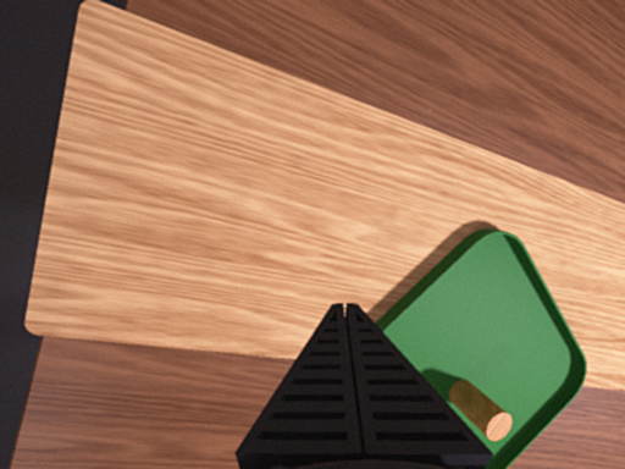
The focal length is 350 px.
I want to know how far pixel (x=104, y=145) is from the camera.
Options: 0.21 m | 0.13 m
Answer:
0.21 m
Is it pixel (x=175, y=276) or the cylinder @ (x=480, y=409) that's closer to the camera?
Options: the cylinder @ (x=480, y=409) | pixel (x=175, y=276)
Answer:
pixel (x=175, y=276)
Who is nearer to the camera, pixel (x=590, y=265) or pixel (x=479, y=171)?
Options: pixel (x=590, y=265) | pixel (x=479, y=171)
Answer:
pixel (x=479, y=171)
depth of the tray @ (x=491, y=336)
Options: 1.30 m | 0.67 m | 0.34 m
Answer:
0.34 m
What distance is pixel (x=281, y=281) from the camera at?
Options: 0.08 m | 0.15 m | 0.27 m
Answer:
0.27 m
